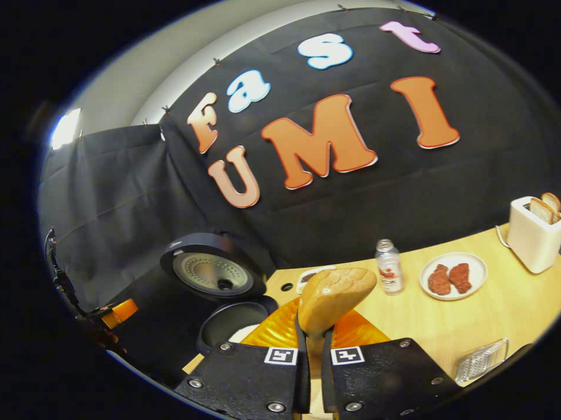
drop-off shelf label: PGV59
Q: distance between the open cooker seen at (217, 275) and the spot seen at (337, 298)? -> 15.9 inches
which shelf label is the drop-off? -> The drop-off shelf label is PGV59.
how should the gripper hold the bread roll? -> Gently, so it doesn't get squashed.
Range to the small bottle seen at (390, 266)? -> 14.9 inches
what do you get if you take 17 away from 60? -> 60 minus 17 is 43.
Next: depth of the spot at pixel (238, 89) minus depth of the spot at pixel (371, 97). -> 7.2 inches
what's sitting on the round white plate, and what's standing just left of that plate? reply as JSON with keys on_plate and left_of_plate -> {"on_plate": "two reddish-brown pieces of food that look like meat", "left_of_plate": "a small bottle"}
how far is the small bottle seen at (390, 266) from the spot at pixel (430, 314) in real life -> 7.4 inches
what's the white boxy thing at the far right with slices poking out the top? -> It's a toaster with bread in it.
